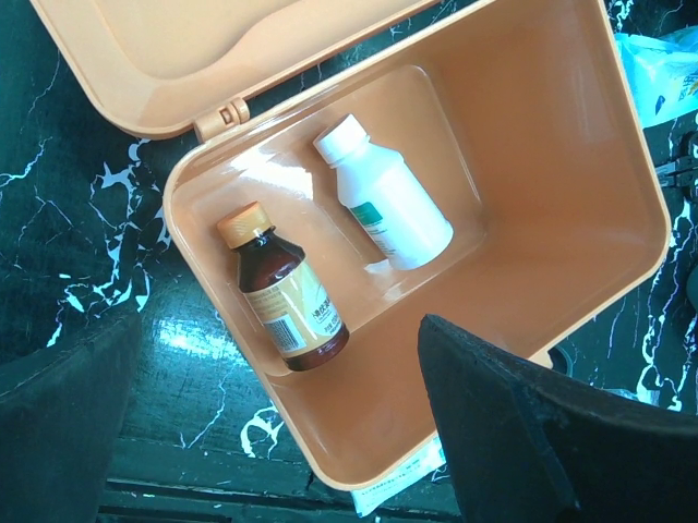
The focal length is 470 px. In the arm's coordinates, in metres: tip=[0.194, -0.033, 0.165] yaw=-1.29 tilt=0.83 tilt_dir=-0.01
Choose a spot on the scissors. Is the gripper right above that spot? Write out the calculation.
Scissors: at (680, 173)
Spot straight below the gripper: (208, 272)
Gap right in the image ≈ 0.405 m
Gap up in the image ≈ 0.075 m
Image right, in the arm's axes = (cos(yaw), sin(yaw)) = (cos(-1.29), sin(-1.29)) = (0.277, -0.961)
Image up, in the arm's axes = (-sin(yaw), cos(yaw)) = (0.961, 0.277)
Move = gap right × image right + gap up × image up = 0.405 × (0.277, -0.961) + 0.075 × (0.961, 0.277) = (0.184, -0.368) m
Target = tip + move = (0.194, -0.033) + (0.184, -0.368) = (0.378, -0.401) m
Length of the move = √(0.184² + (-0.368)²) = 0.411 m
Lined up (within 0.02 m)? 0.411 ≥ 0.02, so no
